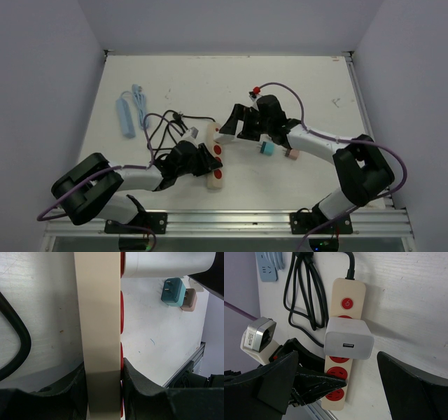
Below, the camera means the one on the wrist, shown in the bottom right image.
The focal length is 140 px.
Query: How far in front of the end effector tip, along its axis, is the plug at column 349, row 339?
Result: About 0.7cm
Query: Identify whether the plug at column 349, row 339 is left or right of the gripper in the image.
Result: Right
